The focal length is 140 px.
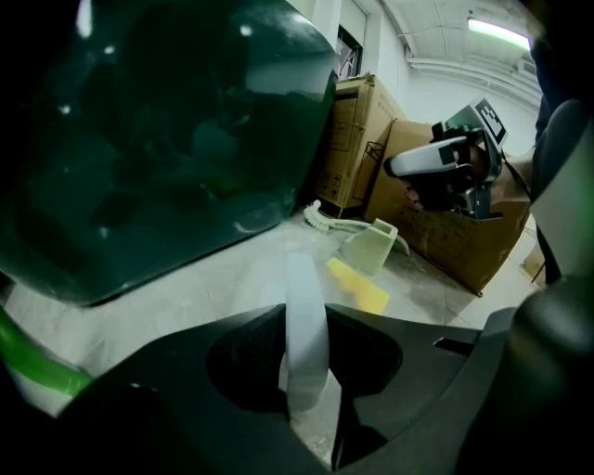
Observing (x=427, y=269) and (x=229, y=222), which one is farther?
(x=427, y=269)

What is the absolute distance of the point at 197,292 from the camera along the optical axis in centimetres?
20.9

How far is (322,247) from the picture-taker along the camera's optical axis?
1.268ft

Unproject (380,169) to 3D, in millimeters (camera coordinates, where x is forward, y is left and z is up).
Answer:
(475, -320, 271)

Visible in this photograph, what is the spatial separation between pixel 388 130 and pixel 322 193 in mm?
360

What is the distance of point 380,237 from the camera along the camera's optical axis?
0.896 feet

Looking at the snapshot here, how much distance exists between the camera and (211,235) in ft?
0.847

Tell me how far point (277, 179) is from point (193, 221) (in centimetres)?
20.6

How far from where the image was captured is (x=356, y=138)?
37.6 cm

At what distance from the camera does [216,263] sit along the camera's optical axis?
27.7 cm

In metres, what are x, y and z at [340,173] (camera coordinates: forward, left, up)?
(0.467, -0.148, 0.230)

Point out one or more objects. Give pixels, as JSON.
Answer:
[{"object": "dark green bathtub", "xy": [166, 138]}]

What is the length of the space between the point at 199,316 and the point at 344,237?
1.418 feet

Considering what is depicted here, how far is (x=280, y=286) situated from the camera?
257mm

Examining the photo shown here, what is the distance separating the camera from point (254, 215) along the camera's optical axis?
32.7 cm

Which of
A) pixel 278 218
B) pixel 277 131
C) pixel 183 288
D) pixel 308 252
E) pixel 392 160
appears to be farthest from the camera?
pixel 278 218

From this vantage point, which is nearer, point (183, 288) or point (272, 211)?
point (183, 288)

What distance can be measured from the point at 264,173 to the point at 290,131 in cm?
10.8
